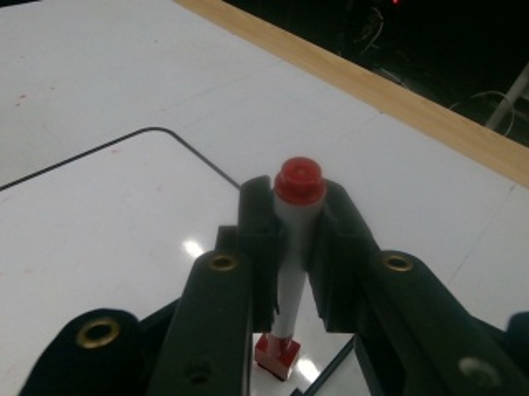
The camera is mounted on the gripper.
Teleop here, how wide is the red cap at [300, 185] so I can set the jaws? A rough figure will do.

1 centimetre

